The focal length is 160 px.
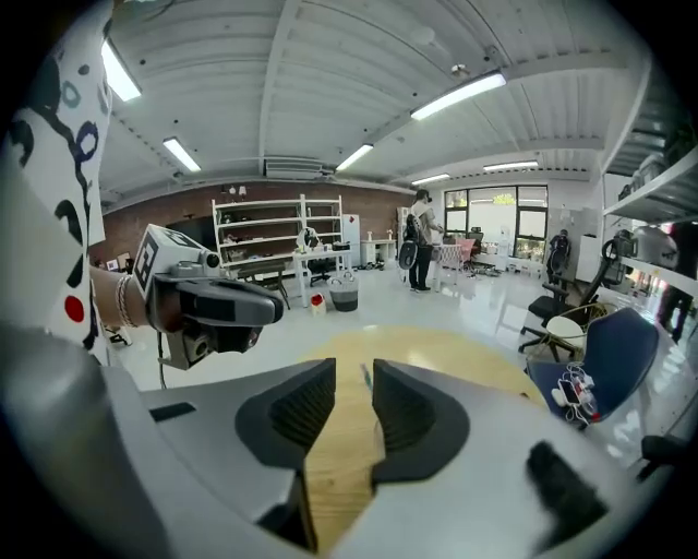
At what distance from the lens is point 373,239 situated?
551.6cm

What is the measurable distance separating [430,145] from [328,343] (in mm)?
4275

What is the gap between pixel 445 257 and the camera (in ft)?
8.70

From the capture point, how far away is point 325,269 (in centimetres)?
340.0

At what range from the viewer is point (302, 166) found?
337.8cm

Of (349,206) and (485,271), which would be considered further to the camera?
(349,206)

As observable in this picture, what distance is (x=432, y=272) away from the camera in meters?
3.92

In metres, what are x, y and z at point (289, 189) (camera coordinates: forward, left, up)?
(3.994, 1.661, 2.419)

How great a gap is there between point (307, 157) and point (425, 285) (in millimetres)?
3939

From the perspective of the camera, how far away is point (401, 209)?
220.41 inches

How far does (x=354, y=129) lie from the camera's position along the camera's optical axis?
7.881ft

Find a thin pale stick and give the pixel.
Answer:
[366,379]

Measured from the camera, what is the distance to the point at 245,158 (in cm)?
268.8

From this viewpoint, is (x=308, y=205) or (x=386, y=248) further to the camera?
(x=386, y=248)

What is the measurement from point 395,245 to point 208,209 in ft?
19.31

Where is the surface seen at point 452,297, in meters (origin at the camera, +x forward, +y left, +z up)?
(2.560, -1.724, -0.316)

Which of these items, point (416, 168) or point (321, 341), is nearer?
point (321, 341)

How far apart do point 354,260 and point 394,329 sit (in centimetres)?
453.1
